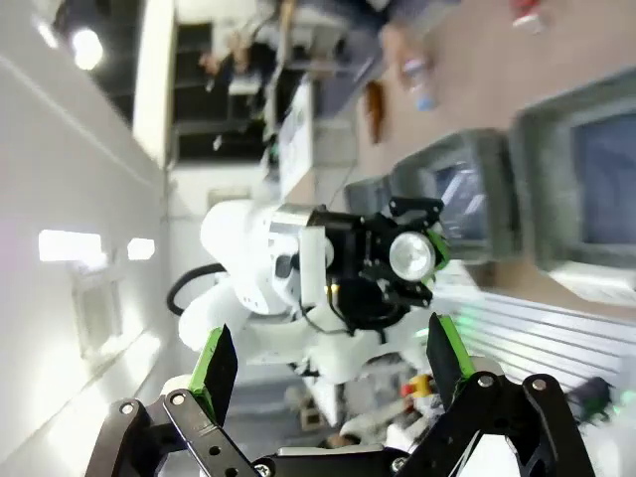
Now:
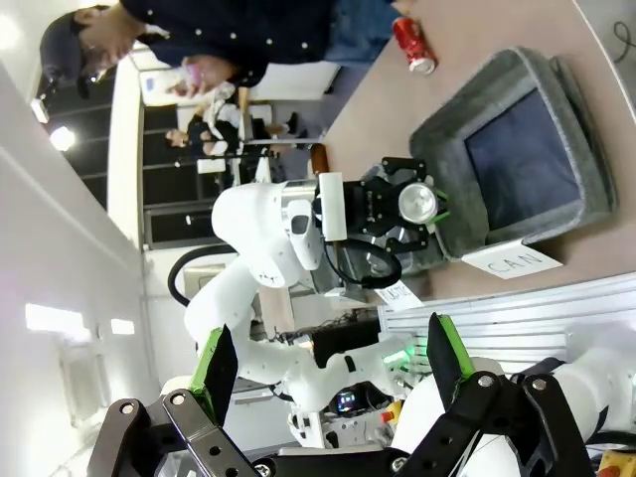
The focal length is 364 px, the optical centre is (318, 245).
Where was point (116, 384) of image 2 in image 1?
[130, 312]
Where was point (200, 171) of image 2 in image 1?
[231, 93]
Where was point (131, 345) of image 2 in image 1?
[148, 270]
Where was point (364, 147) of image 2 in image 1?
[431, 100]
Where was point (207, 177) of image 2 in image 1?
[238, 98]
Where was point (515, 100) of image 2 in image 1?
out of view
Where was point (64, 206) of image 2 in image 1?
[85, 128]
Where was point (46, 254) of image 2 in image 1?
[64, 179]
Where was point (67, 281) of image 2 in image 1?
[85, 206]
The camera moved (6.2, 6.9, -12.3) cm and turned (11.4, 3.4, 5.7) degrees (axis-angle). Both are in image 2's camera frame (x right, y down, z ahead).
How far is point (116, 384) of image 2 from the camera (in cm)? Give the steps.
Match in image 1: (130, 312)
Lens distortion: too large to triangulate
Depth ≈ 333.1 cm
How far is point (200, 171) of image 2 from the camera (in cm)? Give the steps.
Match in image 1: (231, 93)
Lens distortion: too large to triangulate
Depth ≈ 641.4 cm
